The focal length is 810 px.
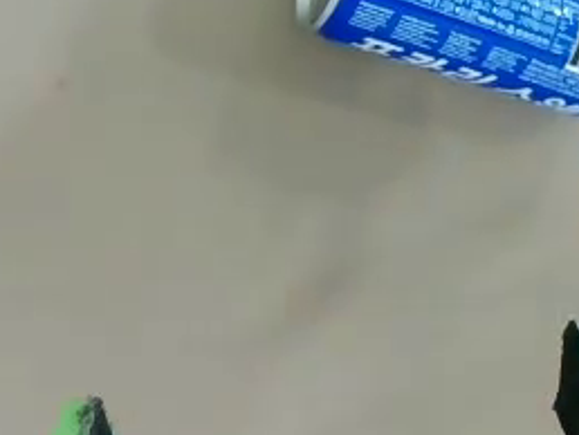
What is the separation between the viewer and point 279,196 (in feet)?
0.995

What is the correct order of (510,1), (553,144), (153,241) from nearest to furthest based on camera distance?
1. (510,1)
2. (153,241)
3. (553,144)

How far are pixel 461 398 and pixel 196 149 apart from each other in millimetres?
162

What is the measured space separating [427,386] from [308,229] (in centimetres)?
9.2

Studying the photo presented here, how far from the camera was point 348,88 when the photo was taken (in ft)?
0.980

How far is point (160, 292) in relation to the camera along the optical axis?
30.2 cm

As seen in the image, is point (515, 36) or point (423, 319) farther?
point (423, 319)

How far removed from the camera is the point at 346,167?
307 millimetres

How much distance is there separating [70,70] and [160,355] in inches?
4.45

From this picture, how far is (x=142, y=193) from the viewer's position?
11.41 inches

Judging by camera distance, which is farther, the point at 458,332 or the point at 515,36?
the point at 458,332

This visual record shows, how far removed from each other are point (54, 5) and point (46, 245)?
8.6 cm

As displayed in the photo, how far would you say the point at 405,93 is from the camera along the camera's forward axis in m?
0.304

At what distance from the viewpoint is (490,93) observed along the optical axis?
314mm

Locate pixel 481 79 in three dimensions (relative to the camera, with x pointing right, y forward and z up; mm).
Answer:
(66, 274, 47)

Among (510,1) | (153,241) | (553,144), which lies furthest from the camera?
(553,144)

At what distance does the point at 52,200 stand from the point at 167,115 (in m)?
0.051

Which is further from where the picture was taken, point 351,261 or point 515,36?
point 351,261

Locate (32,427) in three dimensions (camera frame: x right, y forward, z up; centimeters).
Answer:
(-10.0, 30.3, -8.4)

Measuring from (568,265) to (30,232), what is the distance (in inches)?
8.88

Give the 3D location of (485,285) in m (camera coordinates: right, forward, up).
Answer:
(0.083, 0.337, -0.030)

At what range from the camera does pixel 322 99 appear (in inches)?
11.69

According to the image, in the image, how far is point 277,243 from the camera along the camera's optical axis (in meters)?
0.308
